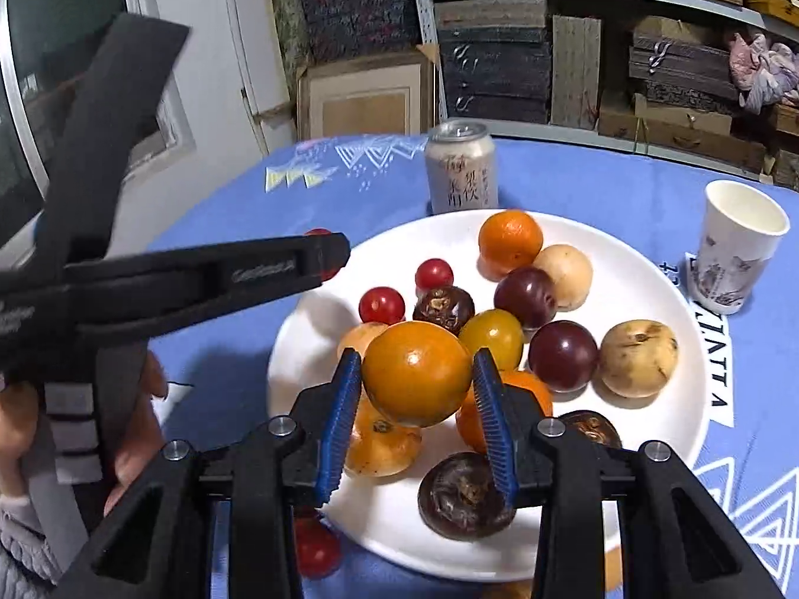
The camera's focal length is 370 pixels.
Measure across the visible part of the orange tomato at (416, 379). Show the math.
True span ~ 3.5 cm
Endpoints: (416, 321), (416, 427)
Span in the image = 427 - 321 = 106 px
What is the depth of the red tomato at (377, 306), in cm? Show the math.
True span ~ 2.9 cm
Endpoints: (358, 306), (404, 306)
Span in the image = 404 - 358 = 46 px
Distance from the camera = focal length * true span / span in the image = 370 * 2.9 / 46 = 23.3 cm
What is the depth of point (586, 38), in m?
0.90
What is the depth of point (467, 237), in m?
0.29
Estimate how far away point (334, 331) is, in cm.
23.9
